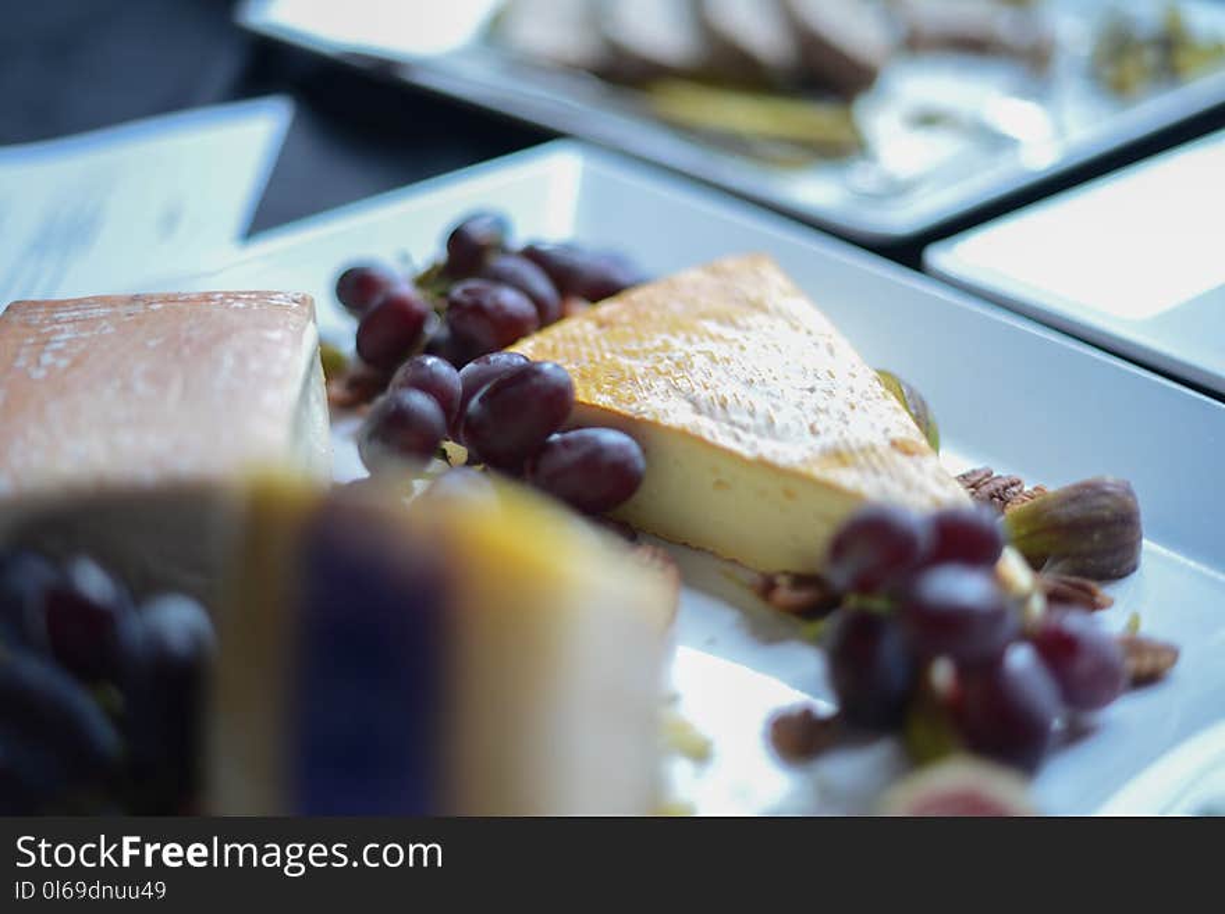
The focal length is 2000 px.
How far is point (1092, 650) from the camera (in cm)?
34.6
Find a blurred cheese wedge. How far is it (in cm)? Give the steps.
Pixel: (436, 660)
Opposite edges: (223, 655), (661, 664)
Span in the image = √((661 - 223)² + (664 - 655)²) = 438 px
Actual span ≈ 6.7 cm
Depth = focal length × actual span / span in the image = 2000 × 6.7 / 438 = 30.6 cm
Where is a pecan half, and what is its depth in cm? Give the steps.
Pixel: (997, 488)
Opposite edges: (957, 479), (1044, 494)
Span in the image = √((1044 - 957)² + (494 - 479)²) = 88 px
Actual span ≈ 1.9 cm
Depth = focal length × actual span / span in the image = 2000 × 1.9 / 88 = 43.2 cm
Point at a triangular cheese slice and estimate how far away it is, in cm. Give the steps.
Pixel: (742, 413)
Opposite edges: (571, 317), (963, 501)
Span in the image = √((963 - 571)² + (501 - 317)²) = 433 px
Actual span ≈ 9.2 cm
Depth = focal length × actual span / span in the image = 2000 × 9.2 / 433 = 42.5 cm
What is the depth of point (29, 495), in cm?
35.5
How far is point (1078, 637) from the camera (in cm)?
34.7
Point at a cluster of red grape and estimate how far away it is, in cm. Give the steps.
Pixel: (958, 637)
Opposite edges: (830, 557), (1094, 710)
Span in the image = √((1094 - 830)² + (710 - 557)²) = 305 px
Actual span ≈ 5.2 cm
Depth = focal length × actual span / span in the image = 2000 × 5.2 / 305 = 34.1 cm
